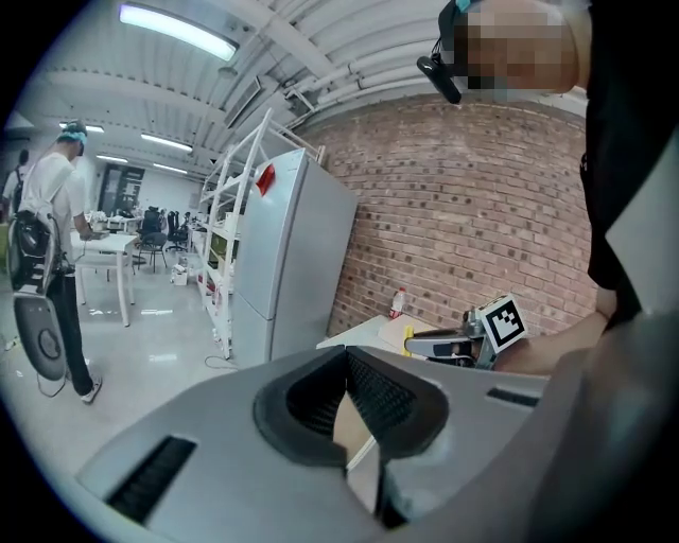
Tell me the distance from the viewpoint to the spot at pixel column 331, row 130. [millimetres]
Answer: 1368 mm
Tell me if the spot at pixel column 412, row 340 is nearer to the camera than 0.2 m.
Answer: no
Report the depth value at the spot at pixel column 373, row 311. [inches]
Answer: 42 in
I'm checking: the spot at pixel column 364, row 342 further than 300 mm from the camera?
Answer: yes
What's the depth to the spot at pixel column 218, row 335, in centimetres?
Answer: 111 cm
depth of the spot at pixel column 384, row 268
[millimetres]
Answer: 1043 mm
